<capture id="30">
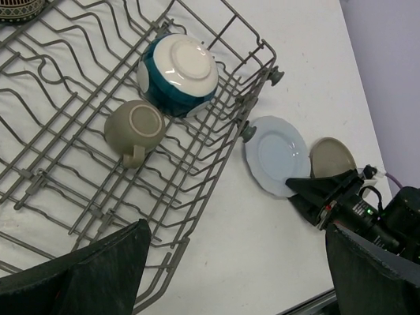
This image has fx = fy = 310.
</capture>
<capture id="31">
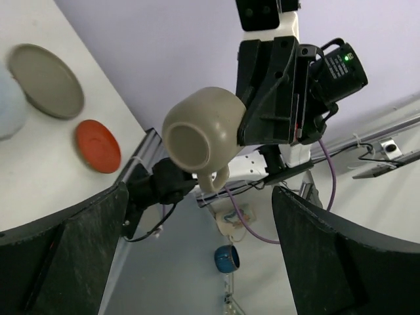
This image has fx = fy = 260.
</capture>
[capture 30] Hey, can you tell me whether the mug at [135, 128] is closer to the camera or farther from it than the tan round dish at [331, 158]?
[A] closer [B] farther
[A]
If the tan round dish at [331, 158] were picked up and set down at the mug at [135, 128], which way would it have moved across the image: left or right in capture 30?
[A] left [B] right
[A]
